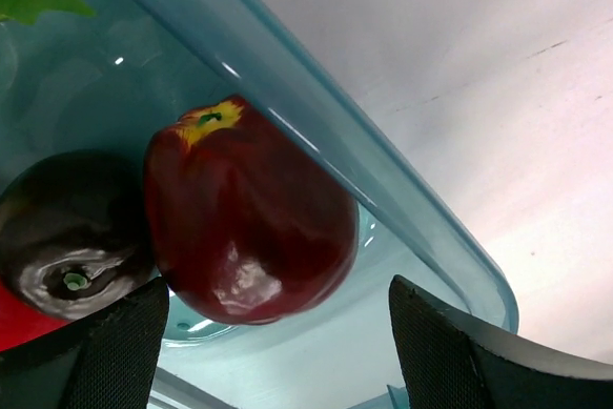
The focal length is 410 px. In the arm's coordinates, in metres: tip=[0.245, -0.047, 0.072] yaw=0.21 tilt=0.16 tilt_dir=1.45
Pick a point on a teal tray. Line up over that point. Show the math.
Teal tray: at (66, 83)
Where the gripper would land: (274, 280)
Offset right in the picture: about -0.076 m
Offset up in the picture: about 0.051 m
Picture right, in the arm's axes = (cos(yaw), sin(yaw)) = (cos(0.21), sin(0.21)) = (0.978, 0.208)
Picture up, in the arm's axes = (-sin(yaw), cos(yaw)) = (-0.208, 0.978)
Move = offset right * picture right + offset up * picture up = -0.076 * (0.978, 0.208) + 0.051 * (-0.208, 0.978) = (-0.085, 0.034) m
Goal = tip + move = (0.245, -0.047) + (-0.085, 0.034) = (0.160, -0.013) m
Length of the move = sqrt((-0.085)^2 + 0.034^2) = 0.092 m
Lined up before the move (within 0.02 m)? 0.092 >= 0.02, so no
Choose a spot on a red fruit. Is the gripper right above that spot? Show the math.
Red fruit: at (253, 227)
Where the gripper would land: (274, 280)
Offset right in the picture: about -0.006 m
Offset up in the picture: about 0.032 m
Picture right, in the arm's axes = (cos(yaw), sin(yaw)) = (cos(0.21), sin(0.21)) = (0.978, 0.208)
Picture up, in the arm's axes = (-sin(yaw), cos(yaw)) = (-0.208, 0.978)
Move = offset right * picture right + offset up * picture up = -0.006 * (0.978, 0.208) + 0.032 * (-0.208, 0.978) = (-0.013, 0.030) m
Goal = tip + move = (0.245, -0.047) + (-0.013, 0.030) = (0.232, -0.017) m
Length of the move = sqrt((-0.013)^2 + 0.030^2) = 0.033 m
Lined up (within 0.02 m)? 0.033 >= 0.02, so no
